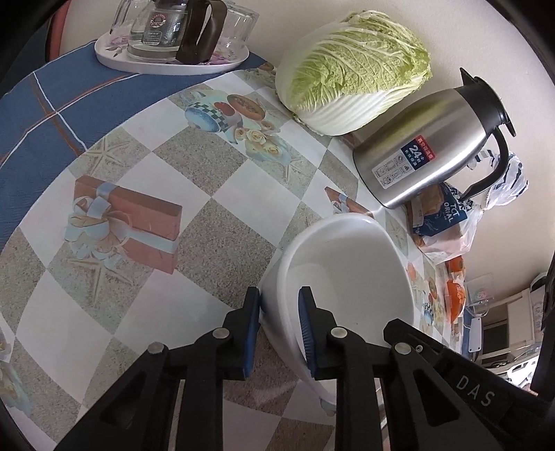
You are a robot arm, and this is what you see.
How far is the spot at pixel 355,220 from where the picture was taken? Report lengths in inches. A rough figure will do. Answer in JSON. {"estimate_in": 5}
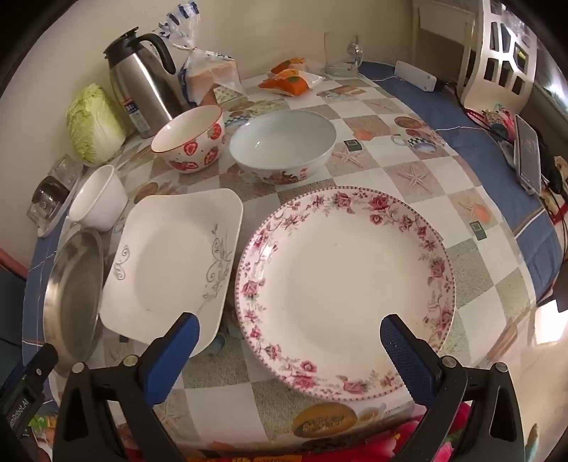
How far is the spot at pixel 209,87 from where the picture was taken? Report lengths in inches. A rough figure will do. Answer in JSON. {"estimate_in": 13}
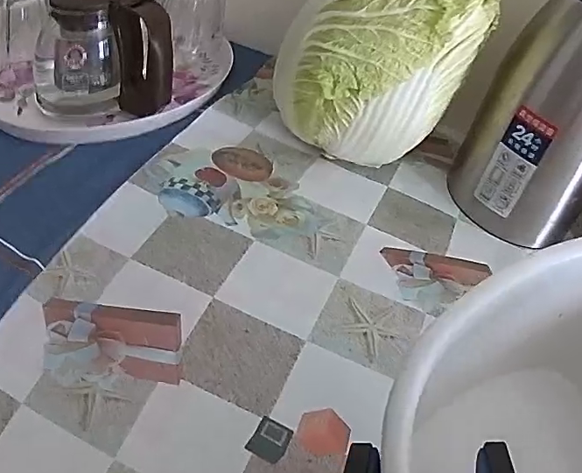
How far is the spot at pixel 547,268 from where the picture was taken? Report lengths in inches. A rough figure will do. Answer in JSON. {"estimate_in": 4}
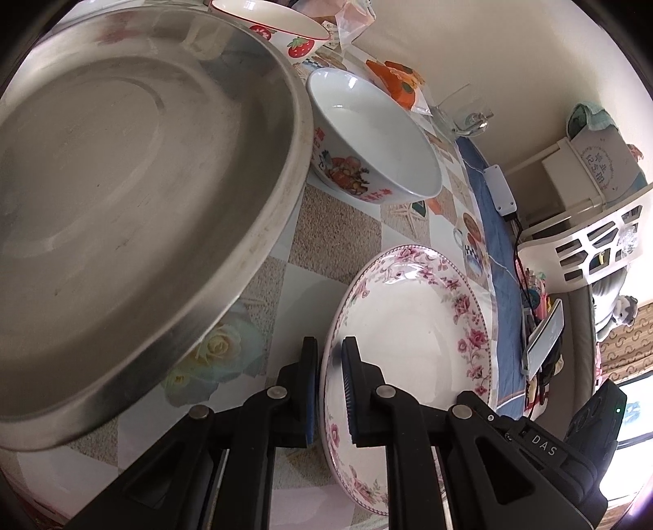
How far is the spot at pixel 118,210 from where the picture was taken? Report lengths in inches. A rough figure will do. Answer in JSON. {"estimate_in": 3}
